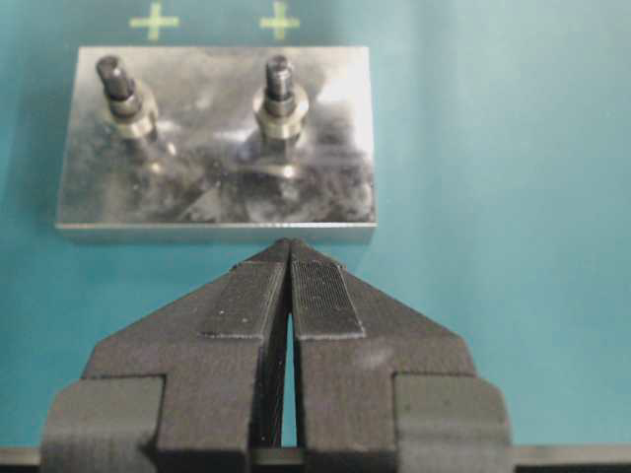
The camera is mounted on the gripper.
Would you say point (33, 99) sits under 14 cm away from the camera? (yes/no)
no
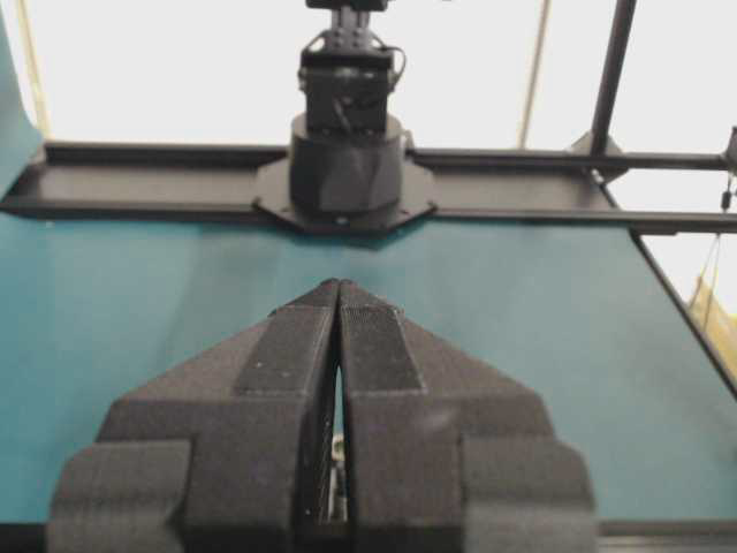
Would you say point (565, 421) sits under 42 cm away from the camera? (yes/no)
no
